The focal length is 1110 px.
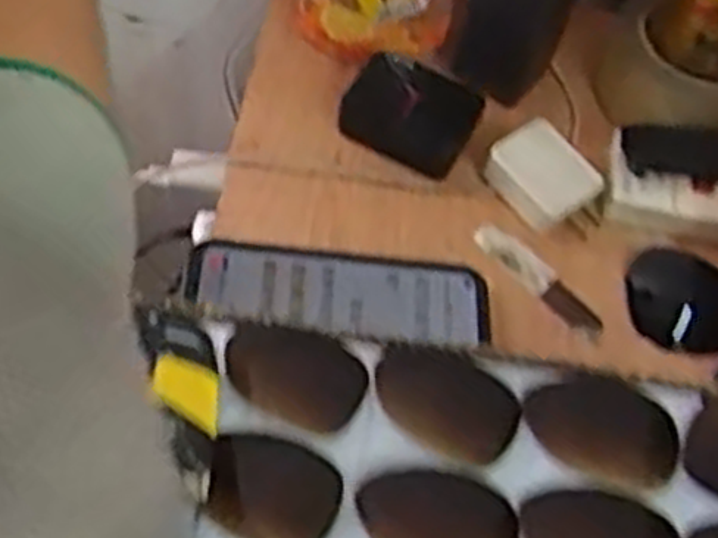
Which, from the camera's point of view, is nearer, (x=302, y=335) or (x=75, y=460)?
(x=75, y=460)

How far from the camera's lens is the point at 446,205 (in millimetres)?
659

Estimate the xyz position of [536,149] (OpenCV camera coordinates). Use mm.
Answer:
(102, -71, 660)

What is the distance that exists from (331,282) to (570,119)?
189 mm

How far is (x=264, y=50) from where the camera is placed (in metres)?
0.698

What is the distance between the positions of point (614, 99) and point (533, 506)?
33.8 centimetres

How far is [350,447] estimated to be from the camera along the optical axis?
17.50 inches

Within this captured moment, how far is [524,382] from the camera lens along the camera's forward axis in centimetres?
46.8

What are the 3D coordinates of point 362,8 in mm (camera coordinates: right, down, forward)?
(2, -156, 653)

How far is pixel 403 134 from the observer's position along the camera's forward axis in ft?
2.186

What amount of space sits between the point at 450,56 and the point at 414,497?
0.363 meters

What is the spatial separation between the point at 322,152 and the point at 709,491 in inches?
12.04

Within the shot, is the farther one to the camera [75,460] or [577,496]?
[577,496]

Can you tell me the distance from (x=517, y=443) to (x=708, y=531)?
7.6 cm

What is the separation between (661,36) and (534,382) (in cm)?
29.5

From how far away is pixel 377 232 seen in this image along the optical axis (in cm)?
64.7

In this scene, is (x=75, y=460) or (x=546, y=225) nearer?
(x=75, y=460)

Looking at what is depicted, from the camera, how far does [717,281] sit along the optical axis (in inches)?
25.65

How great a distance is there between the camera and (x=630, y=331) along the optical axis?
2.079ft

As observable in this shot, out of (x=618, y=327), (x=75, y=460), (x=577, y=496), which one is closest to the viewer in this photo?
(x=75, y=460)

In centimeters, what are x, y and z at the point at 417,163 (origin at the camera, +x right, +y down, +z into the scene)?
(3.4, -6.3, 66.7)

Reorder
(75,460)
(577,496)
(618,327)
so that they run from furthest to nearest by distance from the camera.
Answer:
(618,327)
(577,496)
(75,460)

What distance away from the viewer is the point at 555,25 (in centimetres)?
63.2
